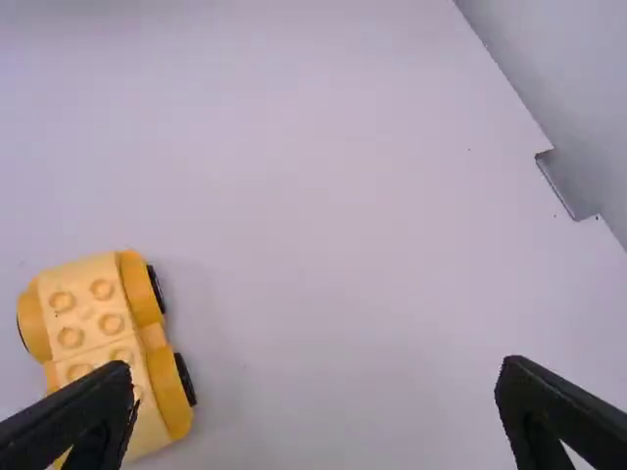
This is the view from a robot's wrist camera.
Q: In the left-right direction, how far is the yellow car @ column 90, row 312 from the fingers?
A: Approximately 3.8 in to the left.
Q: How far must you still advance to be level with the yellow car?
A: Close to 2.5 in.
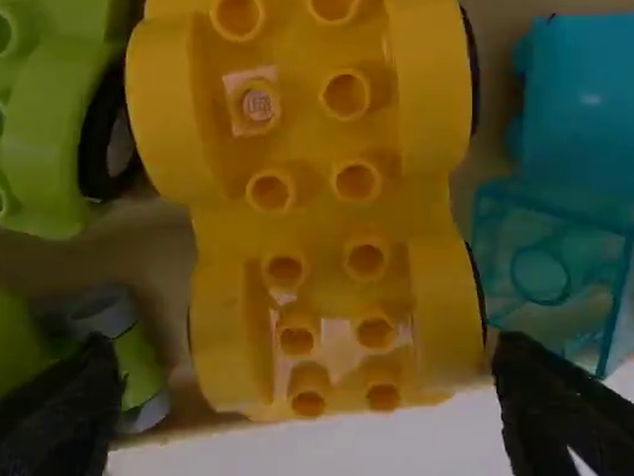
Q: In the left-right direction, how far is the blue block @ column 573, row 262 from the fingers?
A: Approximately 2.1 in to the right.
Q: How far must you still advance to be level with the blue block @ column 573, row 262?
A: Close to 0.3 in.
